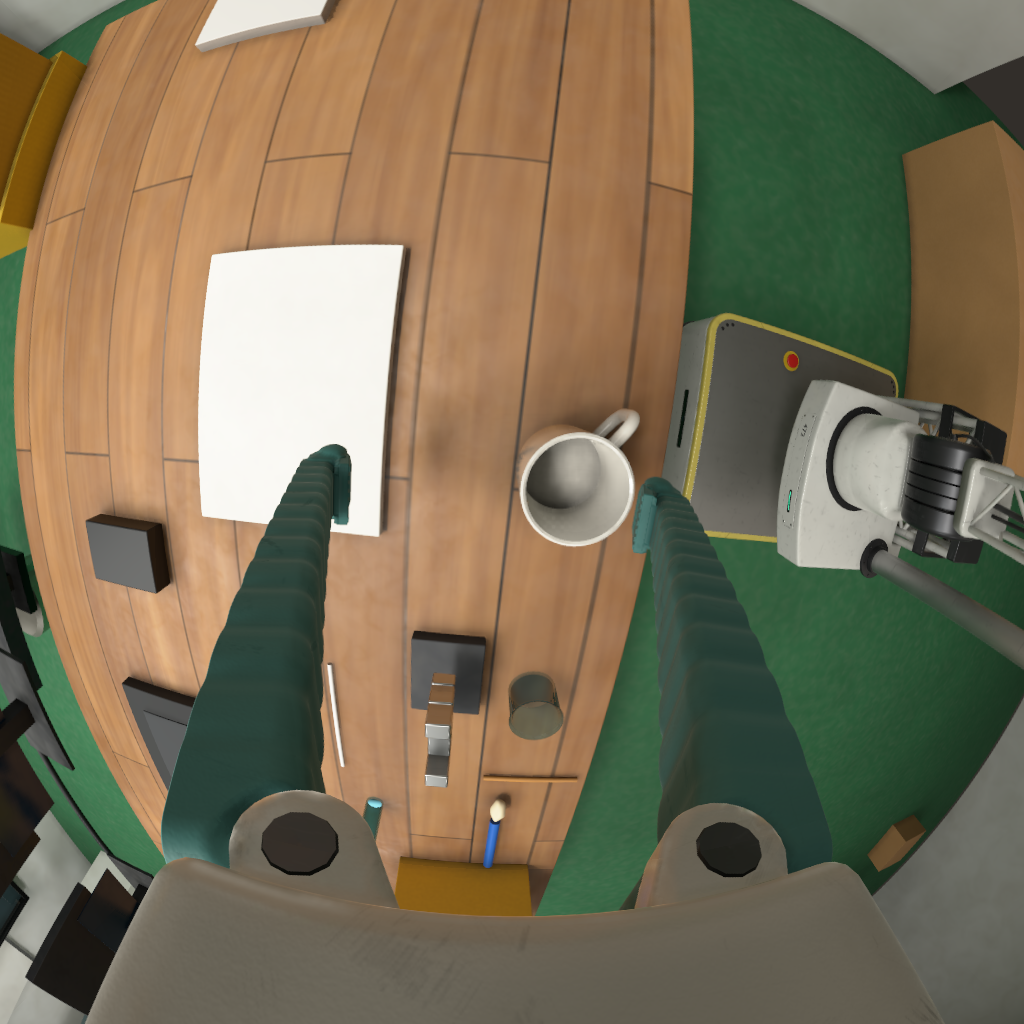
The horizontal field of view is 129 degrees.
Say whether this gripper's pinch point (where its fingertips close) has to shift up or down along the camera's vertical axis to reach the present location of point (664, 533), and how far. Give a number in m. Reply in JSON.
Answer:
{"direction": "down", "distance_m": 0.023}

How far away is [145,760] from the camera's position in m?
0.542

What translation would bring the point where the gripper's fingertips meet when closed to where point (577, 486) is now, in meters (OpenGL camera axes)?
(0.075, 0.012, -0.134)

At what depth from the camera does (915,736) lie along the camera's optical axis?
1.766m

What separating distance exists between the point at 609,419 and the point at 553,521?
0.344 feet

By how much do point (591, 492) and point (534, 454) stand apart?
0.122 metres

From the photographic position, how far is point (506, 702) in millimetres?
512

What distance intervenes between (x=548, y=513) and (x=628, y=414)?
0.391 ft

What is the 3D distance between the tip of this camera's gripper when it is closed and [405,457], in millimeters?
159

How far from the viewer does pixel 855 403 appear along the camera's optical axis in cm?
67.0

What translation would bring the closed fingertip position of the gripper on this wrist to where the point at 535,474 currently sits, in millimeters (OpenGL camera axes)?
(34, 23, -129)

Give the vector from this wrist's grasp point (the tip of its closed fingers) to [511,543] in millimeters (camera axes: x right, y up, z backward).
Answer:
(11, -44, -153)

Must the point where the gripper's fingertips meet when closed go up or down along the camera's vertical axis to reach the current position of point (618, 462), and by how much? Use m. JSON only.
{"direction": "up", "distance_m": 0.027}

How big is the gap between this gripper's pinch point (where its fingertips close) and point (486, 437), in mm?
137

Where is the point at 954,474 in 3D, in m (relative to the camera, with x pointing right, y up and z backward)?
(0.640, 0.054, -0.435)

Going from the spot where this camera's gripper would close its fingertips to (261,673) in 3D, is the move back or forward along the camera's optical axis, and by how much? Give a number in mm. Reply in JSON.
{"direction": "back", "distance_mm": 229}

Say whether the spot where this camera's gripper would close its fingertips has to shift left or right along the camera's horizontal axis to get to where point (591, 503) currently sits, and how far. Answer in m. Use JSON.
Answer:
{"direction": "right", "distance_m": 0.086}

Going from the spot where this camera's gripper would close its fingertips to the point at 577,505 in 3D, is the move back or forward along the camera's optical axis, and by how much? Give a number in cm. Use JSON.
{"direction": "forward", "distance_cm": 13.8}

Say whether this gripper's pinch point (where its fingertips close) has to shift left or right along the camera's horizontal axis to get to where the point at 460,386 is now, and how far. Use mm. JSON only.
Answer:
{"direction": "left", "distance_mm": 36}

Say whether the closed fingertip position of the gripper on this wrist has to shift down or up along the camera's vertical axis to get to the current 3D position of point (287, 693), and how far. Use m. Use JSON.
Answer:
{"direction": "down", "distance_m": 0.045}
